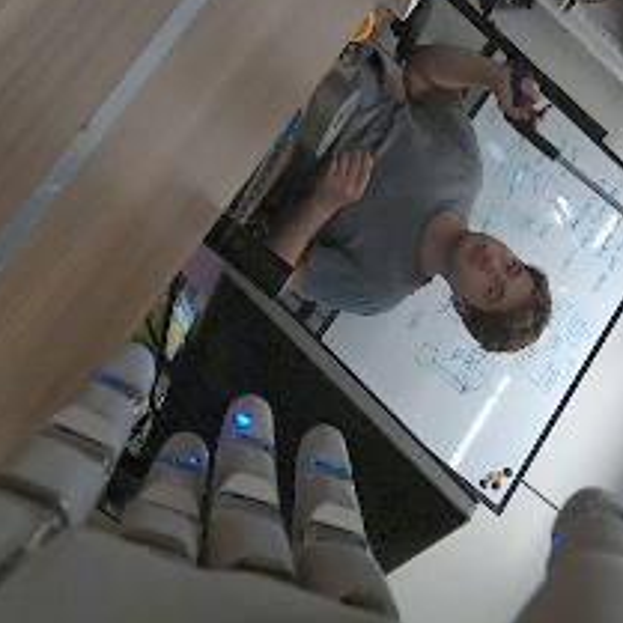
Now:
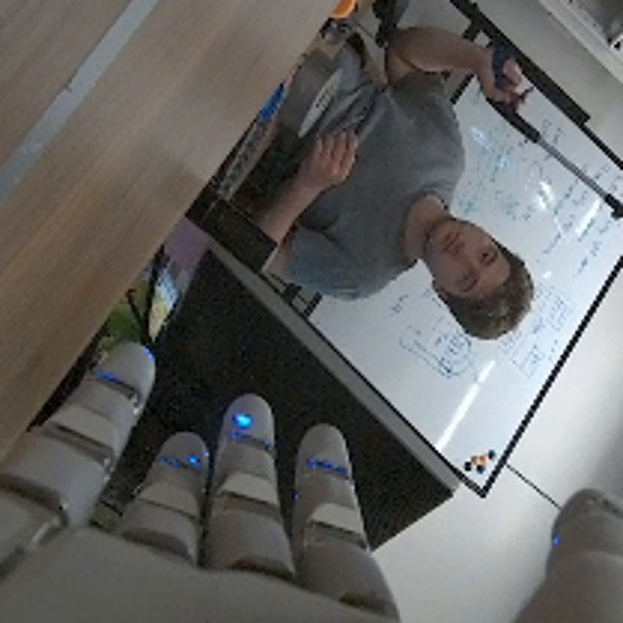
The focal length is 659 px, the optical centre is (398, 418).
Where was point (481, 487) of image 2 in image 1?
[497, 504]
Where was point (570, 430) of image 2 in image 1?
[587, 447]
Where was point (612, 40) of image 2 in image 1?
out of view
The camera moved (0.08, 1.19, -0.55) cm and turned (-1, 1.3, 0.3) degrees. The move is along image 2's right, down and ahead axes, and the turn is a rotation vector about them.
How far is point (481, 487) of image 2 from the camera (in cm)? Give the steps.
Same point in image 1: (497, 504)
Lens distortion: small, but non-square pixels can throw off triangulation
Estimated depth ≈ 228.5 cm
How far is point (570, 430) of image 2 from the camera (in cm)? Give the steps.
Same point in image 1: (587, 447)
Lens distortion: small
Corrected for the turn = (587, 447) rotated by (1, -1.3, -0.3) degrees = (571, 434)
Shift in y = 434 − 430 = 4 px, too small to triangulate
Estimated depth ≈ 252.2 cm
